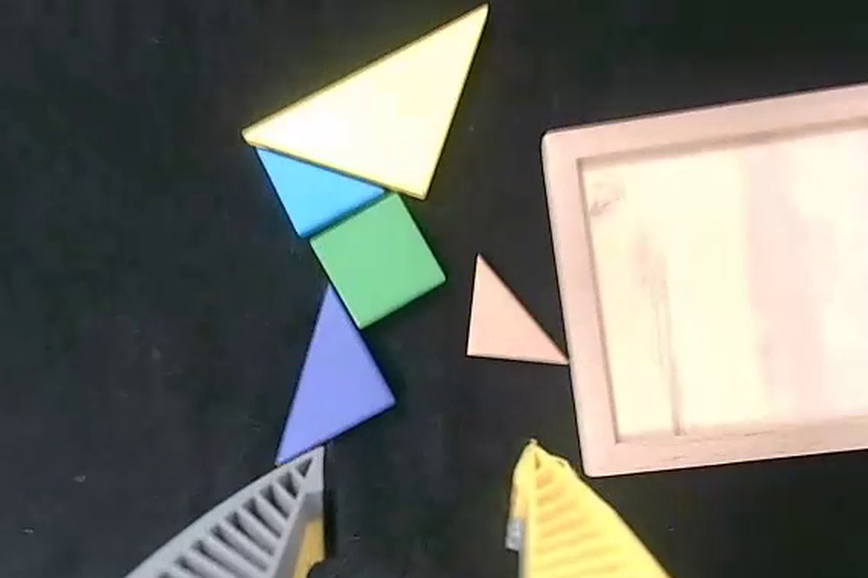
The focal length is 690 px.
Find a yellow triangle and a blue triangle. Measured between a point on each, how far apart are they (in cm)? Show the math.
Yellow triangle: pixel (377, 109), depth ~ 24.4 cm
Blue triangle: pixel (311, 189), depth ~ 24.6 cm
Offset in the image plane ~ 3.6 cm
Depth offset = 24.6 - 24.4 = 0.2 cm
Distance = sqrt(offset in the image plane**2 + depth offset**2) = sqrt(3.6**2 + 0.2**2) = 3.6 cm
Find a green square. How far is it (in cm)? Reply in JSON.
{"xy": [377, 258], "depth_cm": 24.3}
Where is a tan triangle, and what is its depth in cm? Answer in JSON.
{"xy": [507, 322], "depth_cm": 24.1}
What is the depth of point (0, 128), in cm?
26.4
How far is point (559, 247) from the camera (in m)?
0.24
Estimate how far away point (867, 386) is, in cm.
23.5
